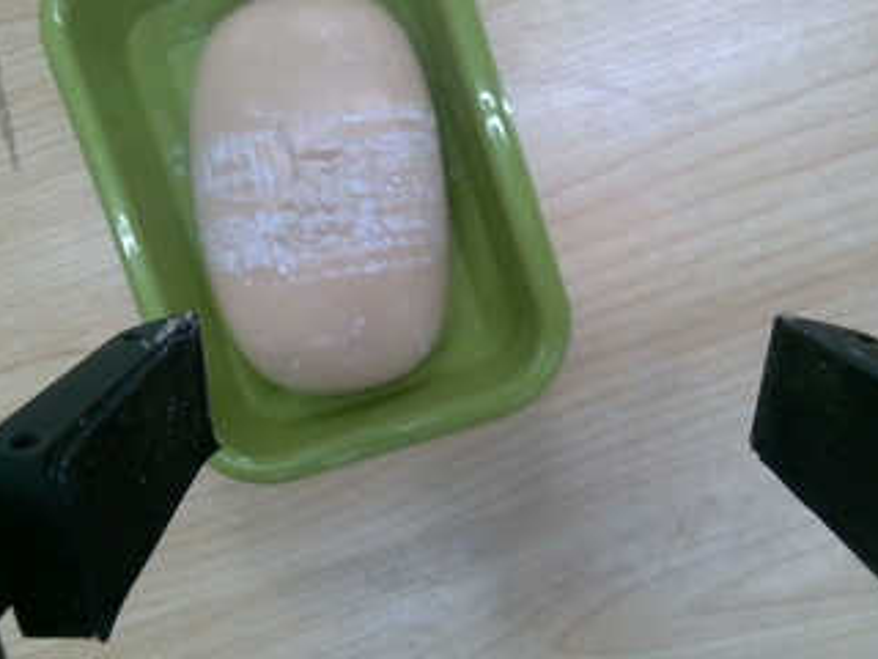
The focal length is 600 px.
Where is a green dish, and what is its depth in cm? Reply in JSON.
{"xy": [122, 45], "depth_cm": 14.6}
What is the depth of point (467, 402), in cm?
13.3
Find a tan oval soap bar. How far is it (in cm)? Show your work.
Position in the image: (316, 144)
Edges: (196, 196), (443, 196)
Size in the image = 443 − 196 = 247 px
True size ≈ 5.5 cm
Distance = focal length × true size / size in the image = 600 × 5.5 / 247 = 13.4 cm
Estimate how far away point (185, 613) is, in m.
0.182
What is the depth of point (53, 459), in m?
0.061
